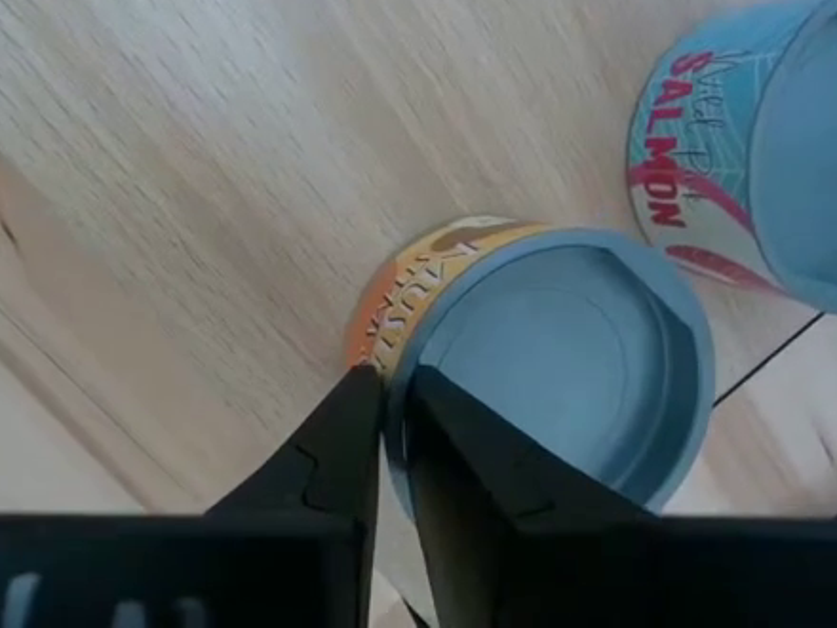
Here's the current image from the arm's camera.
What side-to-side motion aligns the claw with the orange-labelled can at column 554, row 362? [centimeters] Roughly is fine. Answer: right: 3
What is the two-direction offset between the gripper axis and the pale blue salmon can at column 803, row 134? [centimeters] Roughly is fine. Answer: right: 9, up: 4
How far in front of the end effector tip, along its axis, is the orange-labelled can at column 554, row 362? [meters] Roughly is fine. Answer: 0.01
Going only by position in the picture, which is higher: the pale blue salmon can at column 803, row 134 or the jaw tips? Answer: the pale blue salmon can at column 803, row 134
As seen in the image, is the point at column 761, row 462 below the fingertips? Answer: yes
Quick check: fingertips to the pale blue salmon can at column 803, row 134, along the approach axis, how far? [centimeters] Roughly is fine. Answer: 4
